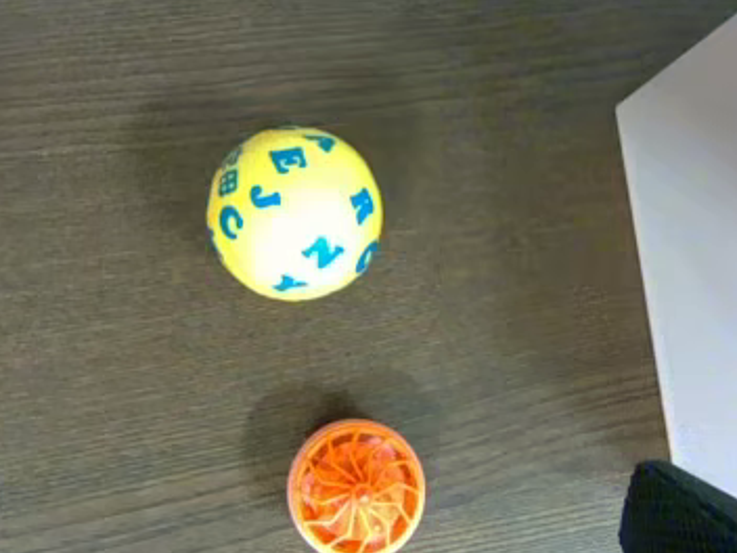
### Distance from the end of the fingers to the orange ribbed disc toy at (x=354, y=480), please. Use centimetres.
16.3 centimetres

### How far must I translate sideways so my jaws align with the lettered yellow ball at (x=294, y=197), in centimetres?
0.5 centimetres to the left

### Teleop check — nudging the hand 8.4 centimetres forward, would it still be short of the lettered yellow ball at (x=294, y=197)?
yes

